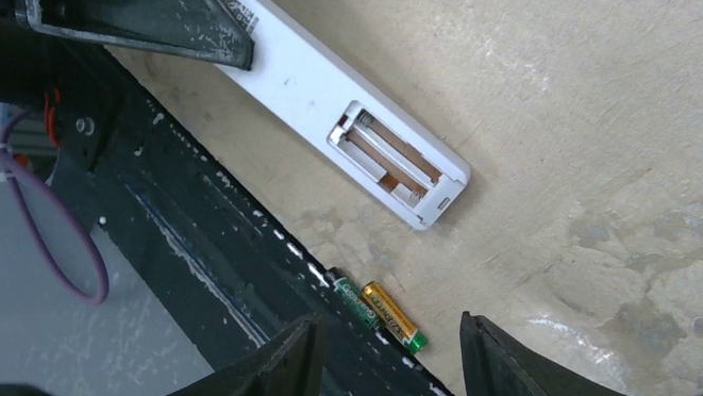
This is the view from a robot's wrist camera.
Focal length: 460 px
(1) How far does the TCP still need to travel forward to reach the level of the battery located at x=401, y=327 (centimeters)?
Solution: Roughly 4.2 centimeters
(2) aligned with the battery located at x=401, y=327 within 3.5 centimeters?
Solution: No
